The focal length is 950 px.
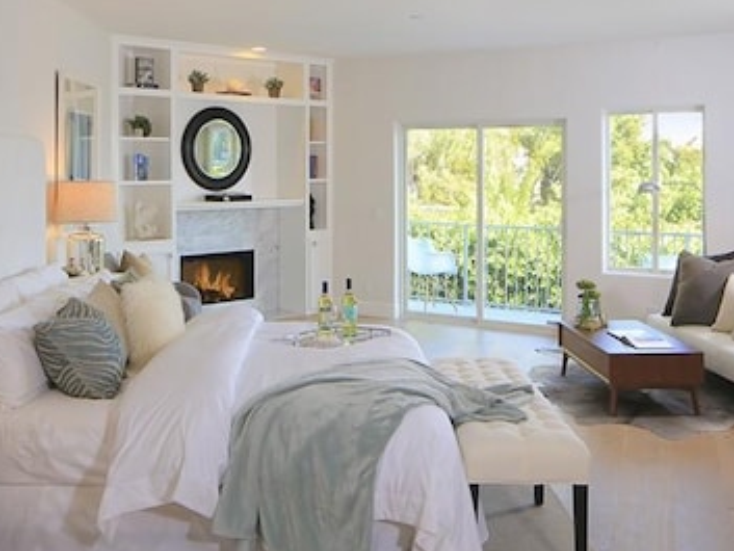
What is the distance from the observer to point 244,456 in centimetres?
319

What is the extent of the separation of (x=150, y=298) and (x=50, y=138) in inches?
86.7

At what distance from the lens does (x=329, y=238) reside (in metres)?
9.70

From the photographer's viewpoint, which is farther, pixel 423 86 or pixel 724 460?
pixel 423 86

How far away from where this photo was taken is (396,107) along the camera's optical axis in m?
9.37

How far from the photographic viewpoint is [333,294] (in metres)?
9.89

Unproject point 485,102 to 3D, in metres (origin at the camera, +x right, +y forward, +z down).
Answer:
(1.10, 8.99, -1.60)

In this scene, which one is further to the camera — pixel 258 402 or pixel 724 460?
pixel 724 460

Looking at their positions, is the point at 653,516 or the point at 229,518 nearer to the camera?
the point at 229,518

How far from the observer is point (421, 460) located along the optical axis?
314 cm

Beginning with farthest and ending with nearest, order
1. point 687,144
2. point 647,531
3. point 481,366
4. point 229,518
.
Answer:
point 687,144 > point 481,366 > point 647,531 > point 229,518

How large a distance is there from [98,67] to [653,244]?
4.92m

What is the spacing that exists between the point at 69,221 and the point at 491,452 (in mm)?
3668

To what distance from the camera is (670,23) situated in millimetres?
7564

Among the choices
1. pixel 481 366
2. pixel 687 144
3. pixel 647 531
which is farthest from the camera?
pixel 687 144

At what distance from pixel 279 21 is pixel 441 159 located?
8.72 feet

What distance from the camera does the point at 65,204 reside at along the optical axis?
19.5 ft

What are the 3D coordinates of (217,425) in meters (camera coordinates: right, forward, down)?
(-0.51, 3.22, 0.51)

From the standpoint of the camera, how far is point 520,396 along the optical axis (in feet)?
12.7

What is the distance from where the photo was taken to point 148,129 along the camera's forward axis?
817 centimetres

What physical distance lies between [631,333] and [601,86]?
9.87ft

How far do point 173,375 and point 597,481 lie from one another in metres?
2.15

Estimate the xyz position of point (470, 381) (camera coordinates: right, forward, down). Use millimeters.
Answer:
(464, 4229, 476)
